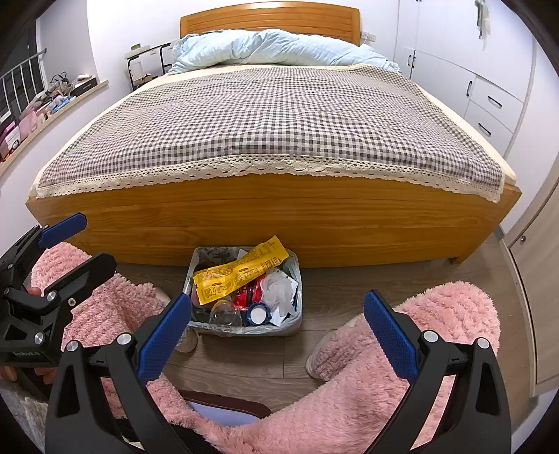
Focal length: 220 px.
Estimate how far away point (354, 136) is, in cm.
33.5
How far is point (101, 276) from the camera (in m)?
0.092
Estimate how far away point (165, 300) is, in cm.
55.0
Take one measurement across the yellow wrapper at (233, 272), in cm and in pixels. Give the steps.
Physical size ~ 21.6 cm
Opposite edges: (196, 290), (285, 249)
Apparent size = sqrt((285 - 196)**2 + (290 - 249)**2) = 98 px
